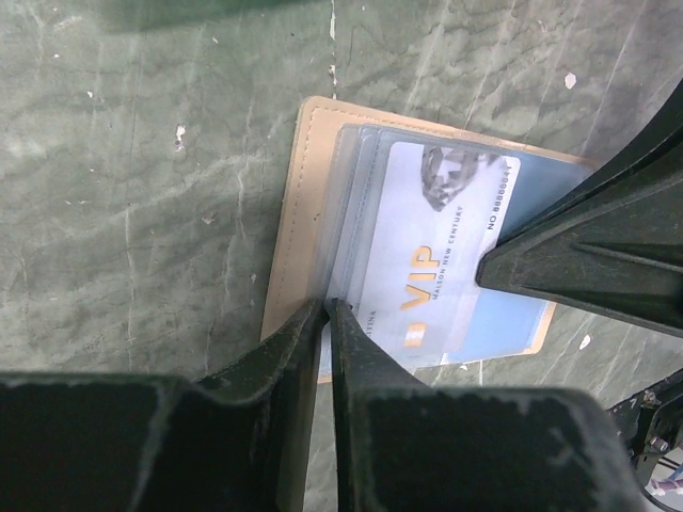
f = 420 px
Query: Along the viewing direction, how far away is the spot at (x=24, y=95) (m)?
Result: 0.099 m.
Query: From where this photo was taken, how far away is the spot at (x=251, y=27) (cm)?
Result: 11.7 cm.
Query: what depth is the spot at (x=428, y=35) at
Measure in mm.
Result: 144 mm.
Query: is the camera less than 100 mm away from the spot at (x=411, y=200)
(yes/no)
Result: No.
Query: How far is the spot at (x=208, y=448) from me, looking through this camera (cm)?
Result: 3.2 cm.
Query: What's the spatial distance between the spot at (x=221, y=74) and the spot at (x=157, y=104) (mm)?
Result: 20 mm.
